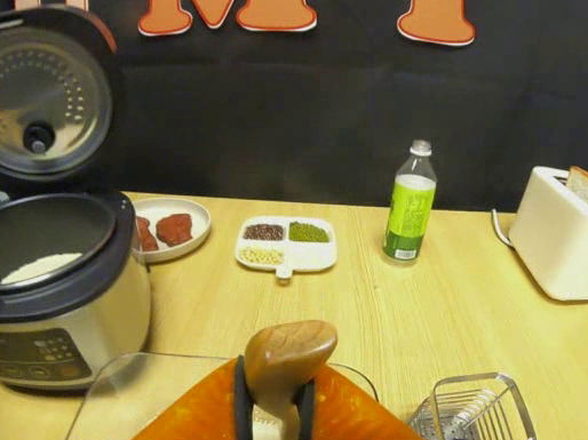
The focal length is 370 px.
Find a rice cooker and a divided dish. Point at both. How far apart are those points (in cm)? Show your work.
Rice cooker: pixel (37, 295), depth ≈ 24.8 cm
Divided dish: pixel (286, 244), depth ≈ 59.4 cm
Offset across the image ≈ 22.0 cm
Depth offset = 59.4 − 24.8 = 34.6 cm
Straight-line distance = √(offset across the image² + depth offset²) = √(22.0² + 34.6²) = 41.0 cm
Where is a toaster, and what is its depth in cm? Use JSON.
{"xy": [572, 244], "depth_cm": 36.8}
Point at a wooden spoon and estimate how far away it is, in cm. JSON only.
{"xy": [288, 356], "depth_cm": 10.5}
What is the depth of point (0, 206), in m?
0.38
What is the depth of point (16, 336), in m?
0.23
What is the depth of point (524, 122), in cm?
67.3
